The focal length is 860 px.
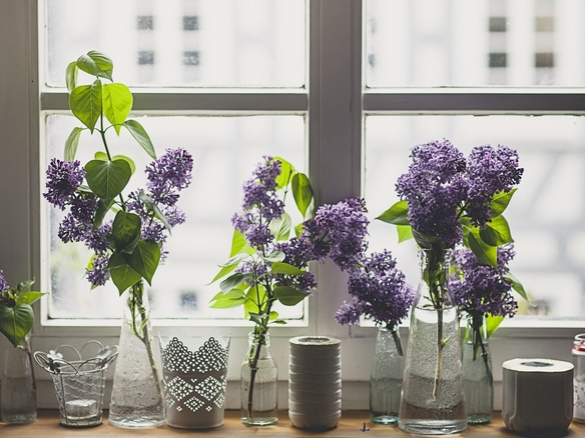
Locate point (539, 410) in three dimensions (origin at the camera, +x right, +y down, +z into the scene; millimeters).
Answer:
(470, 365, 1647)

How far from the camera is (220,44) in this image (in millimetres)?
1867

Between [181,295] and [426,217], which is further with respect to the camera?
[181,295]

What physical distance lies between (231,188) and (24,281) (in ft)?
1.60

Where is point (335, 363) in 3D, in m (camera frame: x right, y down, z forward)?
(0.08, 0.28, 1.67)

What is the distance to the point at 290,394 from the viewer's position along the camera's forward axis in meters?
1.69

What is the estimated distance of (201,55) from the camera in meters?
1.86

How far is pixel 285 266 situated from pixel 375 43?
22.0 inches

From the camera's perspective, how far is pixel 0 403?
5.91 feet

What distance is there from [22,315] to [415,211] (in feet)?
2.59

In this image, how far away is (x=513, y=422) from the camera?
1669mm

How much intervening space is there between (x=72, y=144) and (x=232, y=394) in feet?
2.08

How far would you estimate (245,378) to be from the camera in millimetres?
1719

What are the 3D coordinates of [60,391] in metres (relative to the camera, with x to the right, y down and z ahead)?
(-0.46, 0.34, 1.68)

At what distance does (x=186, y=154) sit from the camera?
161cm

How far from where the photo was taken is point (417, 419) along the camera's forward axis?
5.44ft

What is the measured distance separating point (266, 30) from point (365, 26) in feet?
0.70

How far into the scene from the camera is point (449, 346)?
1.67 meters

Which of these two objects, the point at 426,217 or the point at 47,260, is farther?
the point at 47,260

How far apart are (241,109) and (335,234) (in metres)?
0.37
